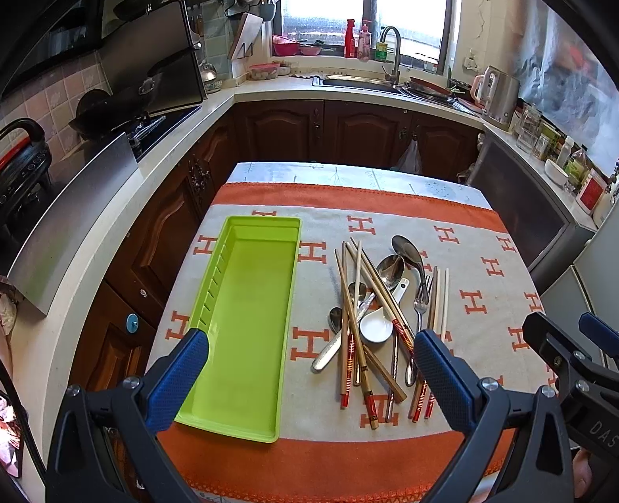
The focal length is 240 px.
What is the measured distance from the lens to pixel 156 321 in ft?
1.424

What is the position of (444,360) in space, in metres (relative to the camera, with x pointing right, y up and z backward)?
(0.054, -0.043, -0.080)

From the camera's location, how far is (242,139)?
3.058ft

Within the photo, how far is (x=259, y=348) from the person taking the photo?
278 millimetres

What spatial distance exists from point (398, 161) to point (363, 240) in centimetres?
76.5

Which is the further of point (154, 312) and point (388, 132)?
point (388, 132)

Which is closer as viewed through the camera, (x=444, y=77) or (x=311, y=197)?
(x=311, y=197)

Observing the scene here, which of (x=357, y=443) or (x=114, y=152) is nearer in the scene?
(x=357, y=443)

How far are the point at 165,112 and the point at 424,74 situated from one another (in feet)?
4.588

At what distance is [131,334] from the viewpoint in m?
0.344

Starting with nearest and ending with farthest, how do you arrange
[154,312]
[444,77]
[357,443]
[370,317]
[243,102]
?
[357,443] < [370,317] < [154,312] < [243,102] < [444,77]

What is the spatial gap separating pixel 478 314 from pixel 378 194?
31.0cm

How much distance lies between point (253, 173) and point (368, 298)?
0.396 metres

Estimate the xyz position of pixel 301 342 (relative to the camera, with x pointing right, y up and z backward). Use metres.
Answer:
(-0.010, -0.112, -0.287)

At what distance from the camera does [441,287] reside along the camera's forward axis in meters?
0.342

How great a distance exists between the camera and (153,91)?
0.480m

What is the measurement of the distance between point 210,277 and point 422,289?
29.8 centimetres

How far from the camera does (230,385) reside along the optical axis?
0.801 feet

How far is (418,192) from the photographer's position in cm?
51.8

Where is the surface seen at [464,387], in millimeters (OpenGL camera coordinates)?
(54, -46, -63)

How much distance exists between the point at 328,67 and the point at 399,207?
116.0 centimetres

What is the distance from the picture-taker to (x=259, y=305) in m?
0.318

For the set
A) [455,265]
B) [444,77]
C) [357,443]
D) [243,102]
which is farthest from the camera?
[444,77]
